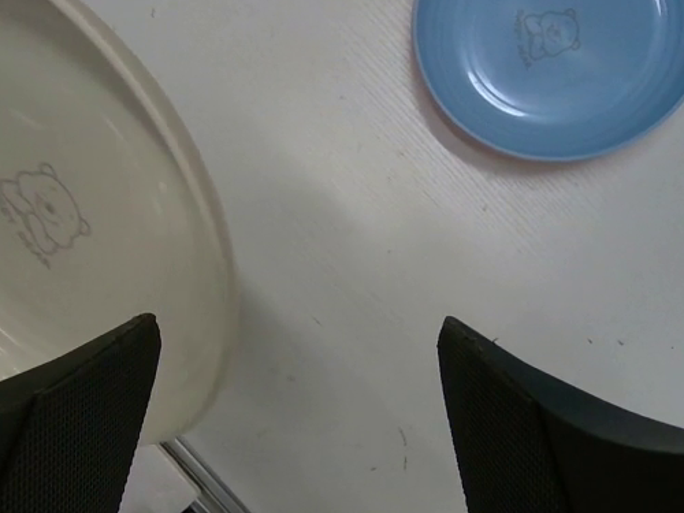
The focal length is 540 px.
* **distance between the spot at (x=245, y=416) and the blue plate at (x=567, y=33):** 38.8 centimetres
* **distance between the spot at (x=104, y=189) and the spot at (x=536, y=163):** 32.7 centimetres
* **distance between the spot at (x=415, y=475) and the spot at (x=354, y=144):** 27.0 centimetres
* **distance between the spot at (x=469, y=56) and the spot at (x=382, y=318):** 20.9 centimetres
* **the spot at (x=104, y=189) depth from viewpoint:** 18.1 centimetres
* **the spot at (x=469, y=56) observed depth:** 40.4 centimetres
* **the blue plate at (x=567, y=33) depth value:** 39.5 centimetres
